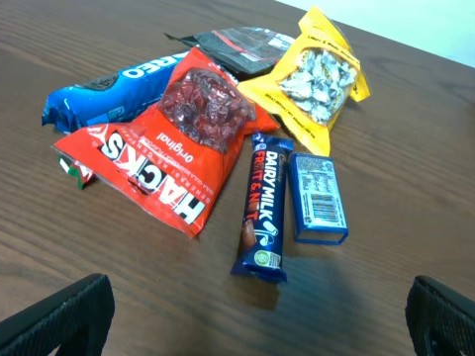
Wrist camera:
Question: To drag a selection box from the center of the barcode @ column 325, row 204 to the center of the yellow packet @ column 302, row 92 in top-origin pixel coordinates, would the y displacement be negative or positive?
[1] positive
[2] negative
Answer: [2]

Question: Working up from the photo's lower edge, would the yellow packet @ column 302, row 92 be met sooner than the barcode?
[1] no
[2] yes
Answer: [1]

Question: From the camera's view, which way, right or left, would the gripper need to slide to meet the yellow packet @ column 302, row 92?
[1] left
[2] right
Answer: [2]

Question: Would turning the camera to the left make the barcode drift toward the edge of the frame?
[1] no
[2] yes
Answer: [2]

